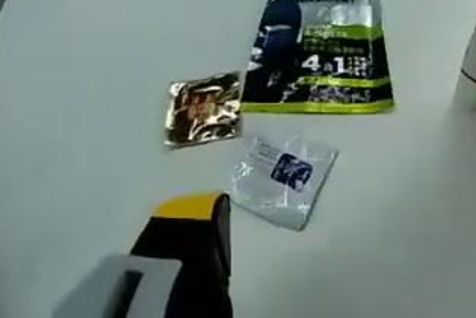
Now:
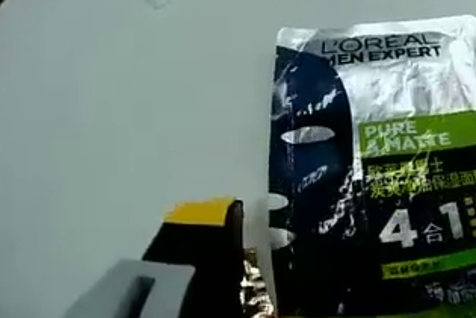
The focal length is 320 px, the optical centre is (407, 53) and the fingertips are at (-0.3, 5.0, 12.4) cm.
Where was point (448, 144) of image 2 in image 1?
[346, 36]
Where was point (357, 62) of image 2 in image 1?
[310, 1]
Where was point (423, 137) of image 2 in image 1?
[334, 32]
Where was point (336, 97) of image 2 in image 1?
[295, 13]
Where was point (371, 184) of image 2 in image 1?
[303, 45]
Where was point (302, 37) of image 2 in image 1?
out of view
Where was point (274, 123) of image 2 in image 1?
[262, 21]
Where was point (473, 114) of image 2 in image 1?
[362, 26]
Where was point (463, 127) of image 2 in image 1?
[355, 31]
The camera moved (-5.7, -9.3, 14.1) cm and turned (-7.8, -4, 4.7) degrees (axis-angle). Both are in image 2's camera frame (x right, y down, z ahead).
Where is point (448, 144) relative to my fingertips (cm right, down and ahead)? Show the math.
In image 1: (346, 36)
Lens distortion: small
With the camera's turn undone = (346, 36) rotated by (7.8, 4, -4.7) degrees = (365, -4)
Shift in y = -4 - 144 = -148 px
Pixels from centre = -4 - 53 = -57 px
Depth = (focal length × move down - pixels from centre × move ahead) / shift = (320 × (-9.3) - (-57) × 14.1) / (-148) = (-2976 - (-803.7)) / (-148) = -2172.3 / (-148) = 14.7 cm
Right of the camera = (x - centre x) × depth / focal length = (448 - 407) × 14.7 / 320 = 1.9 cm
Down from the camera = (y - centre y) × depth / focal length = (144 - 53) × 14.7 / 320 = 4.2 cm
Offset = (right, down, depth) - fingertips = (1.9, 4.2, 14.7) - (-0.3, 5.0, 12.4) = (2.2, -0.8, 2.3) cm
Would closing now pinch that exact spot? no
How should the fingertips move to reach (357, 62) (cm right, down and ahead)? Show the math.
In image 1: (310, 1)
Lens distortion: small
With the camera's turn undone = (310, 1) rotated by (7.8, 4, -4.7) degrees = (326, -36)
Shift in y = -36 - 62 = -98 px
Pixels from centre = -36 - 53 = -89 px
Depth = (focal length × move down - pixels from centre × move ahead) / shift = (320 × (-9.3) - (-89) × 14.1) / (-98) = (-2976 - (-1254.9)) / (-98) = -1721.1 / (-98) = 17.6 cm
Right of the camera = (x - centre x) × depth / focal length = (357 - 407) × 17.6 / 320 = -2.8 cm
Down from the camera = (y - centre y) × depth / focal length = (62 - 53) × 17.6 / 320 = 0.5 cm
Offset = (right, down, depth) - fingertips = (-2.8, 0.5, 17.6) - (-0.3, 5.0, 12.4) = (-2.5, -4.5, 5.2) cm
Would closing now pinch that exact spot? no
